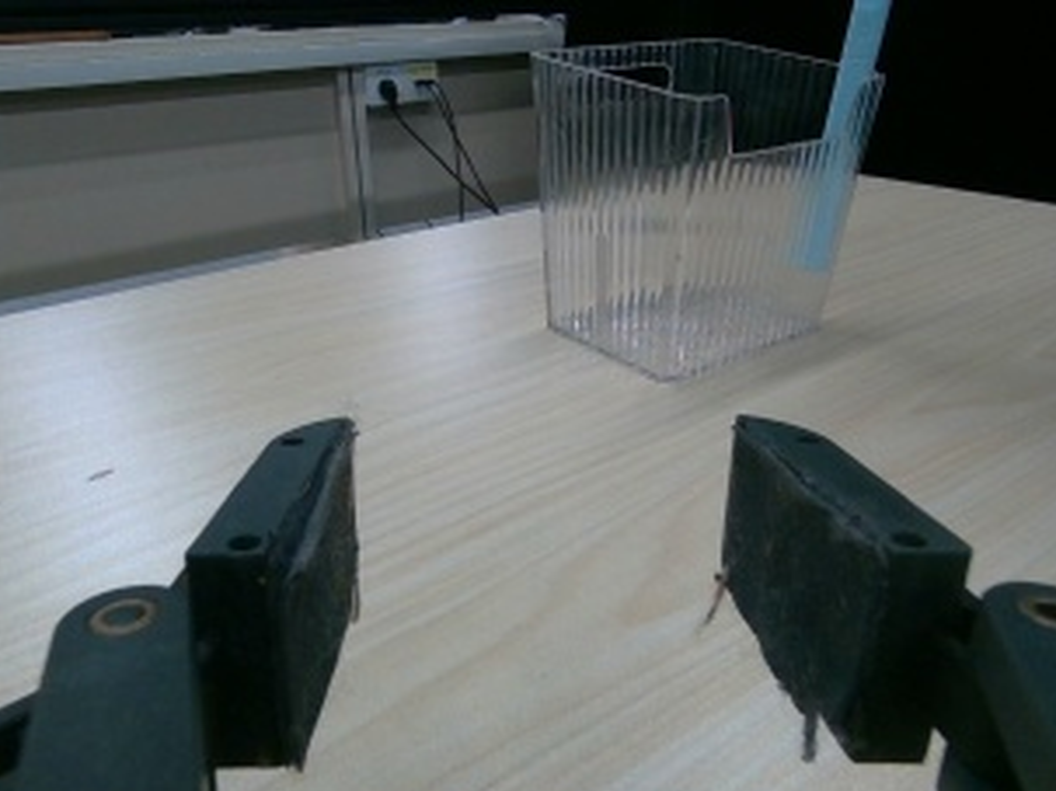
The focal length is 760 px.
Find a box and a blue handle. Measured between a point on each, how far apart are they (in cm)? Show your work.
Box: at (677, 210), depth: about 26.2 cm
Blue handle: at (841, 137), depth: about 28.8 cm
Gap across the image: about 7.8 cm
Depth gap = 28.8 - 26.2 = 2.6 cm
Total distance = sqrt(gap across the image^2 + depth gap^2) = sqrt(7.8^2 + 2.6^2) = 8.2 cm
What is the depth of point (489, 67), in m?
1.643
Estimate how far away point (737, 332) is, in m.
0.306
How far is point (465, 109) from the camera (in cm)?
165.9
